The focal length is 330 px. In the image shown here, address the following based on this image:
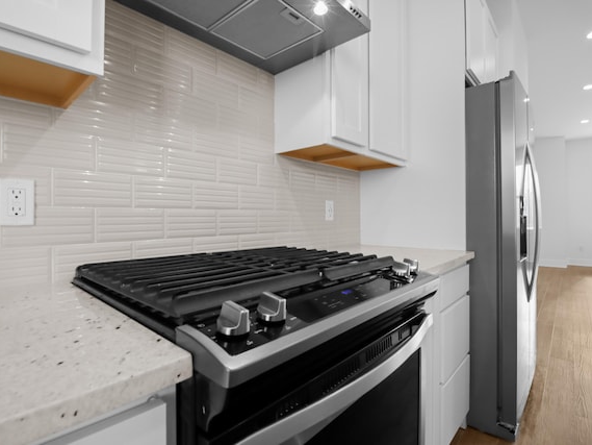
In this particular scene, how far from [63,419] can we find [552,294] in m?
5.84

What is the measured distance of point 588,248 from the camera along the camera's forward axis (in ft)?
23.4

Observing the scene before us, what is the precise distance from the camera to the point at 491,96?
1689mm

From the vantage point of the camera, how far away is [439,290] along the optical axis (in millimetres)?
1358

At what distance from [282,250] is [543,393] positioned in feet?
6.66

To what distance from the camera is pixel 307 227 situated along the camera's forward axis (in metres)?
1.79

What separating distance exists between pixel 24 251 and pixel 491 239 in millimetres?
1922

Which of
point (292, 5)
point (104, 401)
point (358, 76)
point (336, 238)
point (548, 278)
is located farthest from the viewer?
point (548, 278)

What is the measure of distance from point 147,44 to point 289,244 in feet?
3.39

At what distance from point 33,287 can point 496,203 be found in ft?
6.32

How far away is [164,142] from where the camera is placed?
3.88 feet

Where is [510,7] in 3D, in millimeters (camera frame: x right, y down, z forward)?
(1657, -1656, 2518)

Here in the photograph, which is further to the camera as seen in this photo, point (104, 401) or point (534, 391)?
point (534, 391)

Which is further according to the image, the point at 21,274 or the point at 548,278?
the point at 548,278

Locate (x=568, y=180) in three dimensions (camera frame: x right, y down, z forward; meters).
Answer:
(6.06, -0.92, 7.23)

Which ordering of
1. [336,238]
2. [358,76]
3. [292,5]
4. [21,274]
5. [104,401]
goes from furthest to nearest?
[336,238], [358,76], [292,5], [21,274], [104,401]

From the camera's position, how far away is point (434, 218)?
1911 mm

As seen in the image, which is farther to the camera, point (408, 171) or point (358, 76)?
point (408, 171)

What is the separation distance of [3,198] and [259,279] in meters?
0.71

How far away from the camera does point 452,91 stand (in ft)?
6.06

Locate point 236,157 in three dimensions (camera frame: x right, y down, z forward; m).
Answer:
(-0.26, -0.28, 1.42)

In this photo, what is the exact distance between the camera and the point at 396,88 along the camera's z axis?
185cm

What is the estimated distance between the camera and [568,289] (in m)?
4.95
